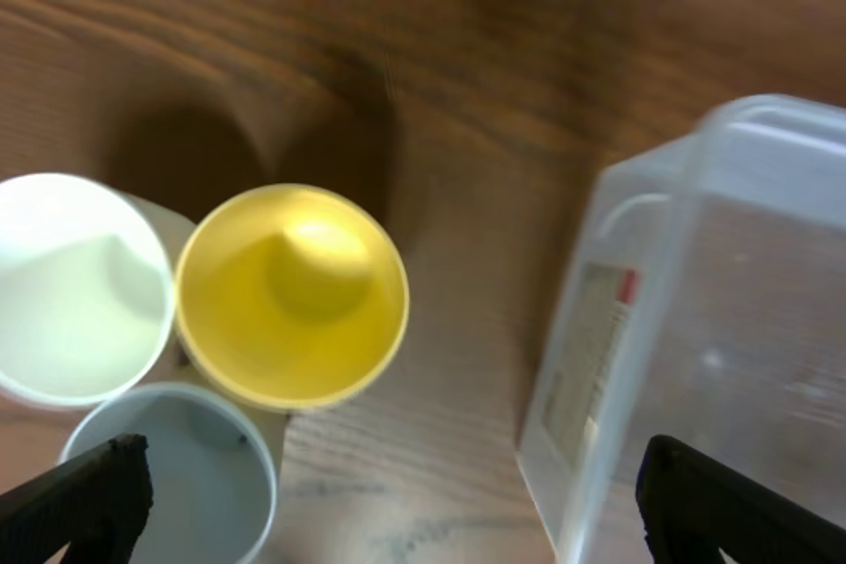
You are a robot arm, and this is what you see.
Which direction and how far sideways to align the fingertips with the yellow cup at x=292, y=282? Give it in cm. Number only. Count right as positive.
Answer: -4.6
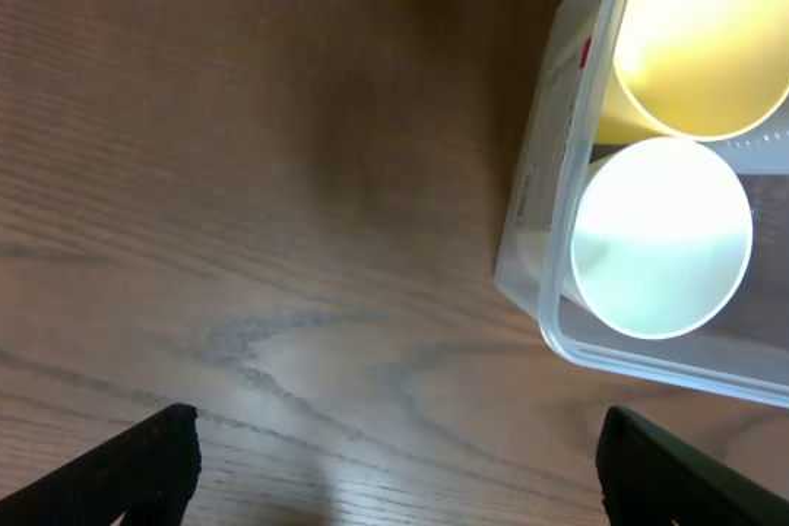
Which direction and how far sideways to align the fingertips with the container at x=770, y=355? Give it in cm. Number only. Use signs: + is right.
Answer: +23.5
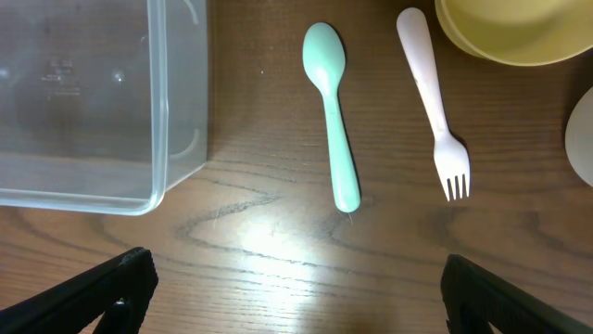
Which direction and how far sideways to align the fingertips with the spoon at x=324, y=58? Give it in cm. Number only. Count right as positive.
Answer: +2.4
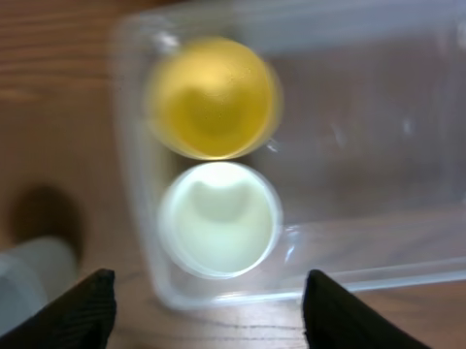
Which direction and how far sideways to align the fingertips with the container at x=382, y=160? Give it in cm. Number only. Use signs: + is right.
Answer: +16.3
